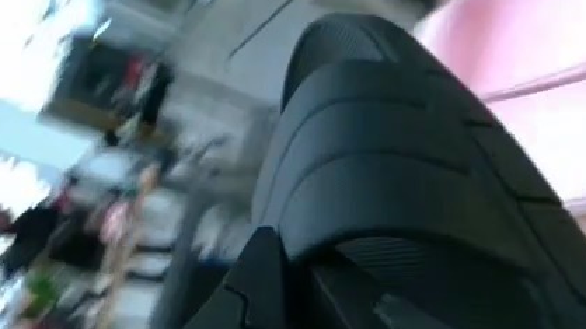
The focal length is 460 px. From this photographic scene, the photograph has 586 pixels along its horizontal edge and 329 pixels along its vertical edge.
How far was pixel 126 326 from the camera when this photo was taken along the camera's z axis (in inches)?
108.12

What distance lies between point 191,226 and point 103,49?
1219 mm

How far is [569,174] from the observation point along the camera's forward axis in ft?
0.912

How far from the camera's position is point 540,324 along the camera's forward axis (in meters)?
0.095

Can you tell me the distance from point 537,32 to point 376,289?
32.8 centimetres

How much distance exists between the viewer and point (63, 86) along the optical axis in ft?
8.614

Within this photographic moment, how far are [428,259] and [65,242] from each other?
312.3cm

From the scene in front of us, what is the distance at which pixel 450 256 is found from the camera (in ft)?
0.329

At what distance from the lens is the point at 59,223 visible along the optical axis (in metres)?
2.854

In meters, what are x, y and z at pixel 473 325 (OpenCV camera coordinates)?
(0.037, 0.033, 0.097)

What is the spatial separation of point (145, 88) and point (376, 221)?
286.9 cm

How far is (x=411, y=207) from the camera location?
96 millimetres

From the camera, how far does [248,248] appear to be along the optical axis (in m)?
0.095

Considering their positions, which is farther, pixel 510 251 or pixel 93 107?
pixel 93 107

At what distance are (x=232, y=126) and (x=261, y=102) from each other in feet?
0.957

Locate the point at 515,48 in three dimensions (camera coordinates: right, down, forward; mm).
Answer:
(163, -86, 353)

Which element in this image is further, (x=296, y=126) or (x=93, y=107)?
(x=93, y=107)

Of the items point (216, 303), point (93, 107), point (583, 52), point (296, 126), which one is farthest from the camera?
point (93, 107)

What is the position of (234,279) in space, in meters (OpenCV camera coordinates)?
(-0.010, 0.020, 0.078)

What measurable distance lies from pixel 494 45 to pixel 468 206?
302 millimetres

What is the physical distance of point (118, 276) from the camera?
2319 millimetres

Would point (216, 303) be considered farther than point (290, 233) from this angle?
No

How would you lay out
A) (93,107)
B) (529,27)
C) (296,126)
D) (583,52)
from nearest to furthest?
(296,126)
(583,52)
(529,27)
(93,107)
